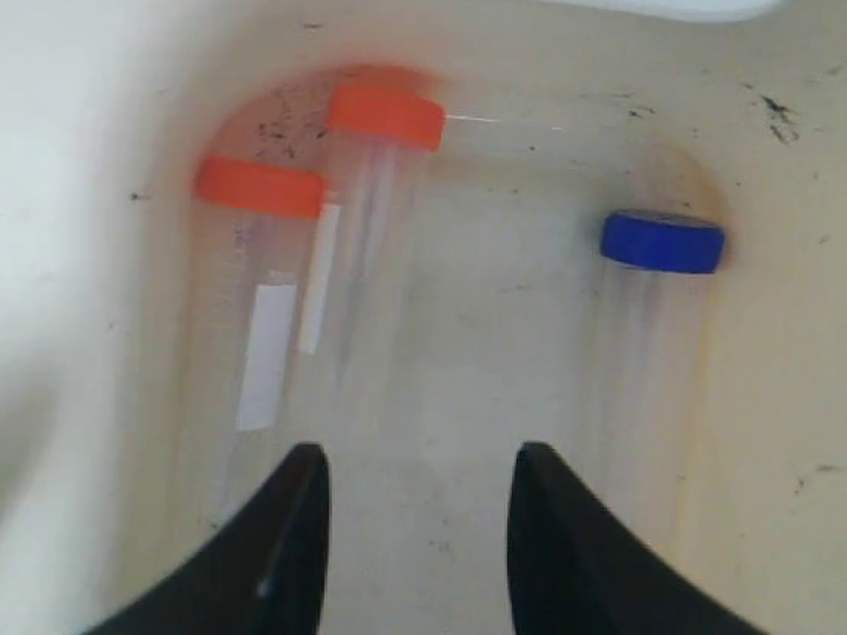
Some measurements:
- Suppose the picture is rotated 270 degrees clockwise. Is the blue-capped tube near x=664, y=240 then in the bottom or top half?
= top
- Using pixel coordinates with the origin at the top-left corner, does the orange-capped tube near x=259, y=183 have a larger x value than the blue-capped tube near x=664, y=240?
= no
